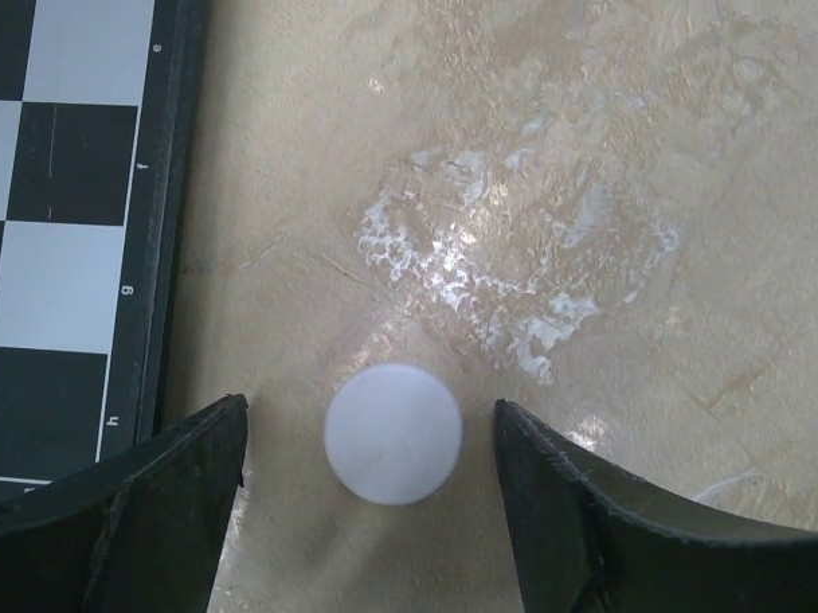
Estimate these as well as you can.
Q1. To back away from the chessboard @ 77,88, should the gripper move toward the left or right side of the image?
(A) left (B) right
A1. (B) right

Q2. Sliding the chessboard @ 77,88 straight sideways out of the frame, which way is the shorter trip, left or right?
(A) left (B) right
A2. (A) left

